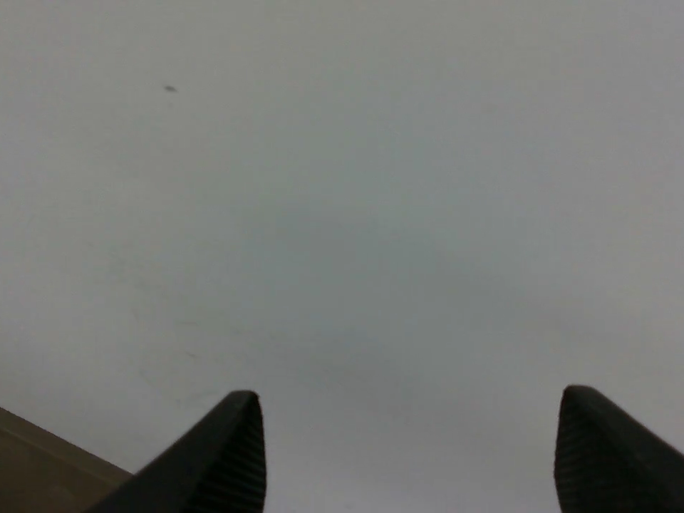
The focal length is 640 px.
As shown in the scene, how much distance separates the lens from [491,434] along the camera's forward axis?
361 mm

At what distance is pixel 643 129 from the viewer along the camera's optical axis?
0.838 feet

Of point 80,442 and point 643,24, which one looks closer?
point 643,24

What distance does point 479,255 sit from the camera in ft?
1.003

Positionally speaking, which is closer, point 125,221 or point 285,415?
point 125,221

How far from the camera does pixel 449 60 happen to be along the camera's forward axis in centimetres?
26.7

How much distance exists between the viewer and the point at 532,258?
0.976 ft

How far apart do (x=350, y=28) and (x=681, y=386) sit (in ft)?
0.751

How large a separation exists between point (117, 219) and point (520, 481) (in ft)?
0.905

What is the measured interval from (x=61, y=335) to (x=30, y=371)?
0.056 metres

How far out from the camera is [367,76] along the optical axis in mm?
282

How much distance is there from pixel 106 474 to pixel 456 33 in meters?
0.391

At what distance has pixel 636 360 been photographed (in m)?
0.305

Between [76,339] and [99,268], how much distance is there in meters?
0.070

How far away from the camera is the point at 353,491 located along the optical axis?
0.428 m

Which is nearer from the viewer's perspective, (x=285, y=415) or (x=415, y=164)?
(x=415, y=164)

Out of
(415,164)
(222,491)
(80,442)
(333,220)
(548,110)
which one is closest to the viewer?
(222,491)

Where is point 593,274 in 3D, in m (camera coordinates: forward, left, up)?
(0.291, -0.116, -0.008)

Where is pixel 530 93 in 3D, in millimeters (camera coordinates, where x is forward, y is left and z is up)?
(263, -78, 67)

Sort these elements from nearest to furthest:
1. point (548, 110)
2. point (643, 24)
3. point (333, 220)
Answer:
1. point (643, 24)
2. point (548, 110)
3. point (333, 220)

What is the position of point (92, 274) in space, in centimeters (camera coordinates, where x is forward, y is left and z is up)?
(40.3, 14.9, -1.1)

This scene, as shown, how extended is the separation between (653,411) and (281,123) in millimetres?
233

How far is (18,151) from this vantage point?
37.2 centimetres
